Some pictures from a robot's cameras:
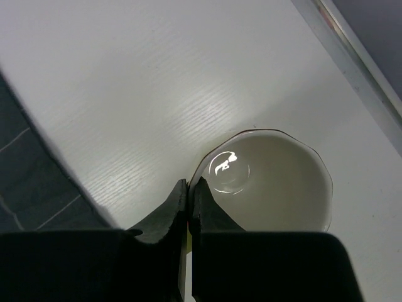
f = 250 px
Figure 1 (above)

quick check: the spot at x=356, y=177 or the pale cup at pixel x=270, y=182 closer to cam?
The pale cup at pixel x=270, y=182 is closer.
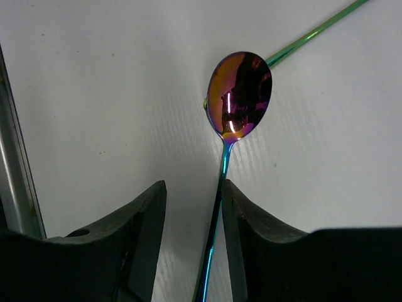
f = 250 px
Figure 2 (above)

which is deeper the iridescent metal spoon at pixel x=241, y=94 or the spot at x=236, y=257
It's the iridescent metal spoon at pixel x=241, y=94.
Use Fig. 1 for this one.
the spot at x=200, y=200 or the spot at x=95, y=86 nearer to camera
The spot at x=200, y=200 is nearer.
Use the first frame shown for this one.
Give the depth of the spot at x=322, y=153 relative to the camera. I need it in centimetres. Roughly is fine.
The camera is 27 cm from the spot at x=322, y=153.
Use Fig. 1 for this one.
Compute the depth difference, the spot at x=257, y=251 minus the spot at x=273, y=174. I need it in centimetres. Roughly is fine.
-16 cm.
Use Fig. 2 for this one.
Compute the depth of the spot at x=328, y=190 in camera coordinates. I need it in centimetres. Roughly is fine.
Approximately 16 cm.
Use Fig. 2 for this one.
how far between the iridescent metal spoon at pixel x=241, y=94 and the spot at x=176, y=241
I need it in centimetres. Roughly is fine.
Roughly 10 cm.
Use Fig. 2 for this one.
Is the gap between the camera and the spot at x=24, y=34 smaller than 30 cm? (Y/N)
Y
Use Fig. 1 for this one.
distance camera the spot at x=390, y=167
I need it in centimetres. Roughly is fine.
I'd say 27 cm.
